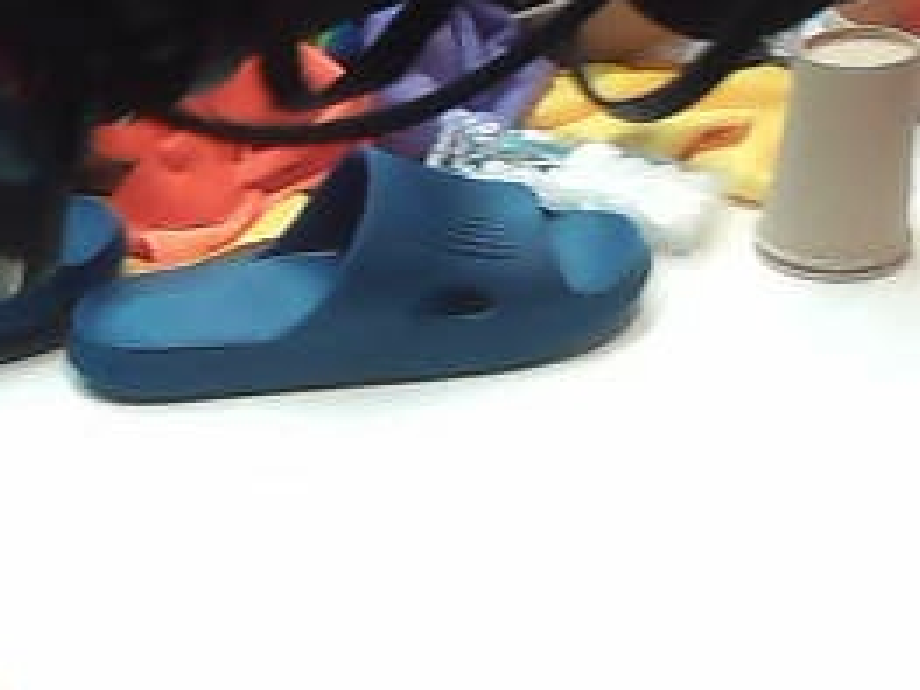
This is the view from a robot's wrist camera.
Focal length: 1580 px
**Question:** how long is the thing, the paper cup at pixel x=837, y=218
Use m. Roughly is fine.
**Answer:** 0.11

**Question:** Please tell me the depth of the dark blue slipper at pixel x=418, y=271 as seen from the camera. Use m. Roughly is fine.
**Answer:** 0.73

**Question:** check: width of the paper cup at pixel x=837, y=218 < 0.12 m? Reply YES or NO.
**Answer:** YES

